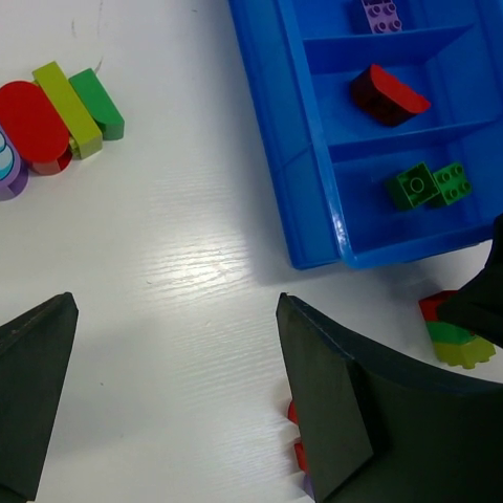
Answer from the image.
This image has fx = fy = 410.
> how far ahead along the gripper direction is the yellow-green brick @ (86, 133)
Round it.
17cm forward.
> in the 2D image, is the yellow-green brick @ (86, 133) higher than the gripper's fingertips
Yes.
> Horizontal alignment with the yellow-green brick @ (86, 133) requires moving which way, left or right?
I'd say left.
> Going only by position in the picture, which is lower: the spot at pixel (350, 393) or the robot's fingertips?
The spot at pixel (350, 393) is lower in the picture.
